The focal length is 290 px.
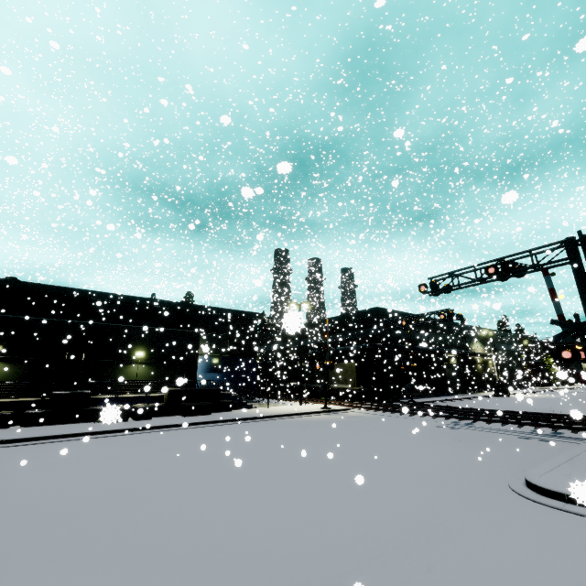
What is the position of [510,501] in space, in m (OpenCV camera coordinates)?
(5.18, 4.96, 6.97)

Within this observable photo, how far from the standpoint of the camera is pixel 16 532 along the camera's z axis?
18.7 feet

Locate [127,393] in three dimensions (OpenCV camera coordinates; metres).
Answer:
(-11.43, 6.93, 20.27)

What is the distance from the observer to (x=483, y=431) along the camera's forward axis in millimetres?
15711

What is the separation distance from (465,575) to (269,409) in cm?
2113

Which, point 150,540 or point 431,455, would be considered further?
point 431,455

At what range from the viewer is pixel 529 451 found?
11500mm

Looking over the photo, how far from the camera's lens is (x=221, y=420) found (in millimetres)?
18625

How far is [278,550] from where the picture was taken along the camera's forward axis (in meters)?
5.02

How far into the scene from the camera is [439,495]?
7.31m

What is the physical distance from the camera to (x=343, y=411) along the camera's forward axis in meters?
24.4

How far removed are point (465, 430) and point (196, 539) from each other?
15.7 meters

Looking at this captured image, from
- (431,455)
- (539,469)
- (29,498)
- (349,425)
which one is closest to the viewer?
(29,498)

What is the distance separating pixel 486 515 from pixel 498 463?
190 inches

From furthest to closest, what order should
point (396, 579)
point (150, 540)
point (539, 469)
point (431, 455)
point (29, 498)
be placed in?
point (431, 455), point (539, 469), point (29, 498), point (150, 540), point (396, 579)

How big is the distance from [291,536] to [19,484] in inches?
322

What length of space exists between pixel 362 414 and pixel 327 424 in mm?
5985

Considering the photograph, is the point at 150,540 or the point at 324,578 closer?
the point at 324,578

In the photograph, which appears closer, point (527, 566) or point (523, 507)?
point (527, 566)

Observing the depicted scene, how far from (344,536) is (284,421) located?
14787 millimetres

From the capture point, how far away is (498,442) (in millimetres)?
13109

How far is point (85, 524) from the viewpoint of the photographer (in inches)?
236

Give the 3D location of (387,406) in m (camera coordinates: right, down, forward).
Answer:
(8.19, 9.77, 25.31)
